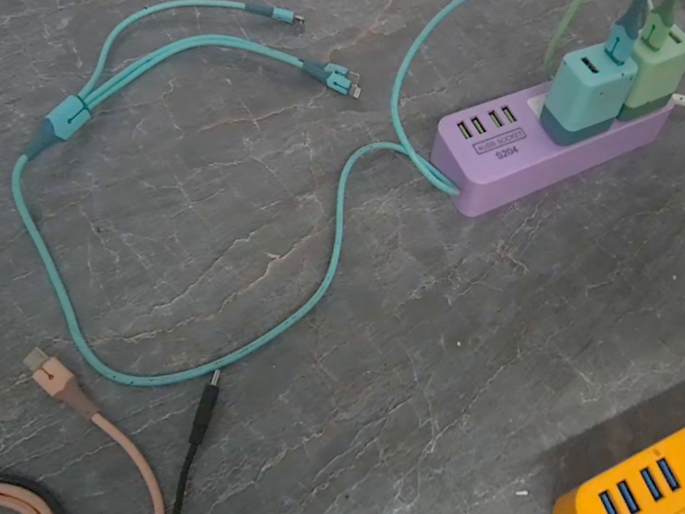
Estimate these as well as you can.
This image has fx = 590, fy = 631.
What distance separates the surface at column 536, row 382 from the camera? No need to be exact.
Approx. 29 centimetres.

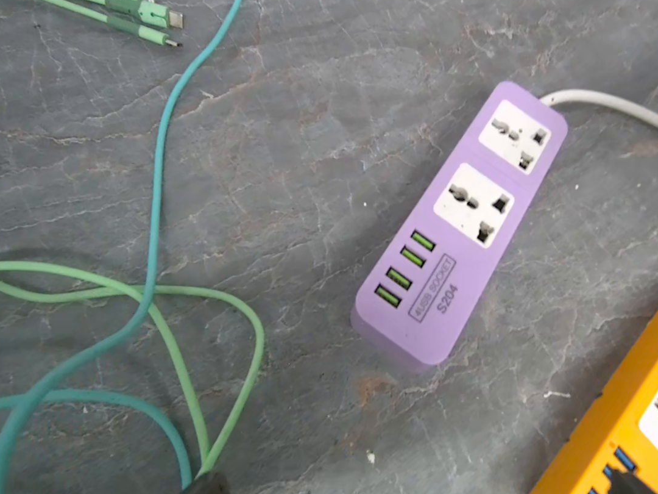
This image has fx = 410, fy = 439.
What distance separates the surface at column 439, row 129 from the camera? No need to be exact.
Approx. 25 centimetres.

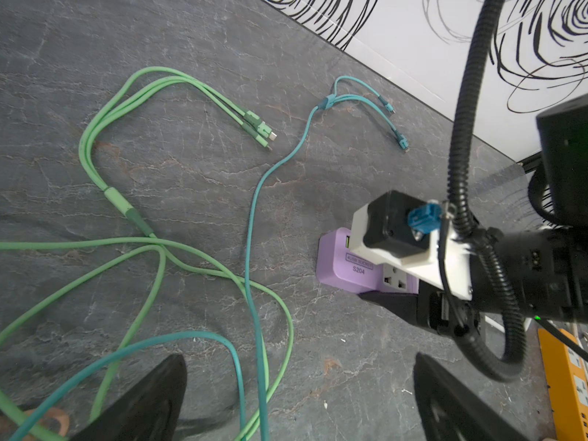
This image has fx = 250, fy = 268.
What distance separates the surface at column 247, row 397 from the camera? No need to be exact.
Approx. 19 centimetres.

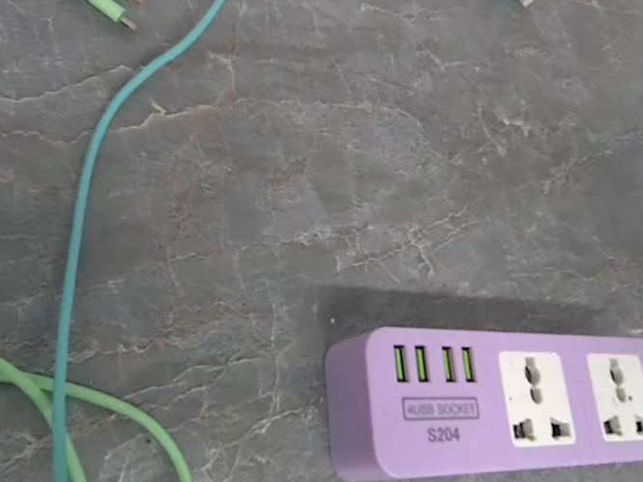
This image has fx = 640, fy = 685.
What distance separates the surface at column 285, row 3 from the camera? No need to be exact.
Approx. 30 centimetres.

